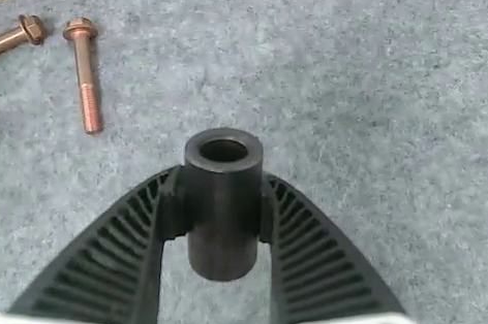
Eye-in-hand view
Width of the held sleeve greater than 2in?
no

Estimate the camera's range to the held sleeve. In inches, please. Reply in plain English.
In this image, the depth of the held sleeve is roughly 5in.

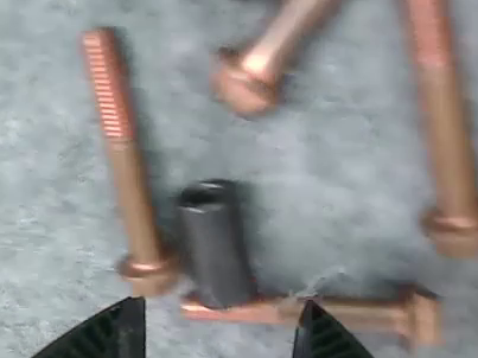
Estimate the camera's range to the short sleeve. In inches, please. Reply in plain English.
In this image, the depth of the short sleeve is roughly 6in.

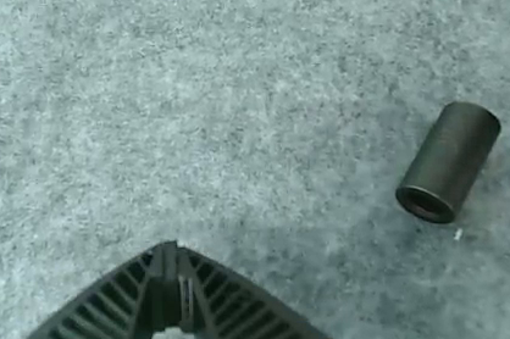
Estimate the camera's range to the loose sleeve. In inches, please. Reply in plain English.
In this image, the depth of the loose sleeve is roughly 6in.

